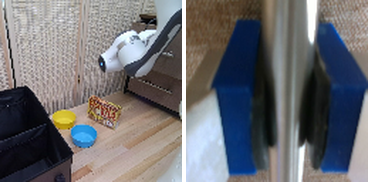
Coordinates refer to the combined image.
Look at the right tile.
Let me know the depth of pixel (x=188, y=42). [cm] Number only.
17.7

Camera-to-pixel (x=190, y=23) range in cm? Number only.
17.1

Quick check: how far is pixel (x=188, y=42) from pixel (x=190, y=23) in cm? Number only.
1.5

